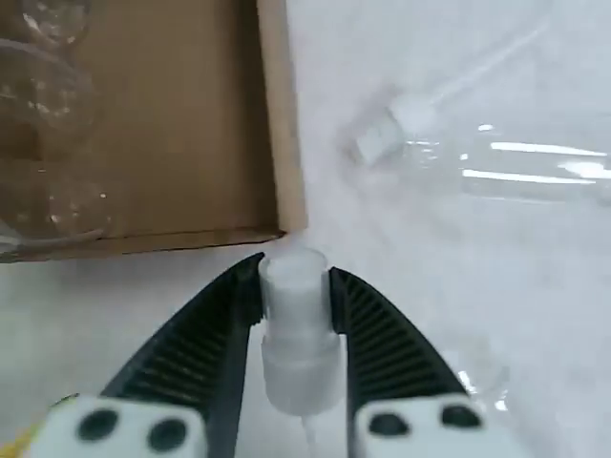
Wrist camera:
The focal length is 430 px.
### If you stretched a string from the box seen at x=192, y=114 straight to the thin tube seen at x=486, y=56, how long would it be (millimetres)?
They're about 165 mm apart.

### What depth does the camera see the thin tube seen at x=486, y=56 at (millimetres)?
Depth: 224 mm.

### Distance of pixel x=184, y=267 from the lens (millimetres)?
Depth: 242 mm.

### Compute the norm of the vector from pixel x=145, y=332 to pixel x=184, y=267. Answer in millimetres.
Looks like 42 mm.

